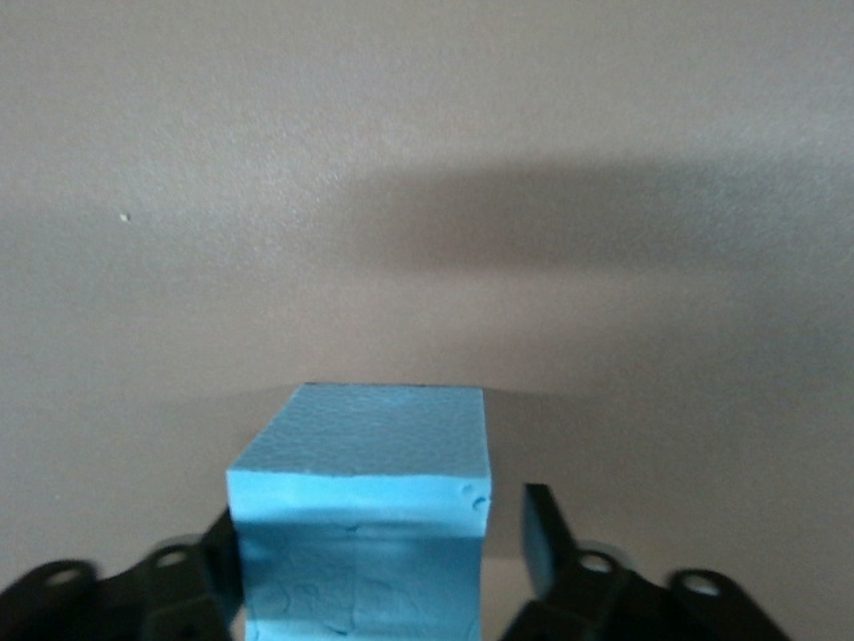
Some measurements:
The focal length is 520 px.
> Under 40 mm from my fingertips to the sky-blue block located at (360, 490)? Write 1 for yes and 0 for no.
0
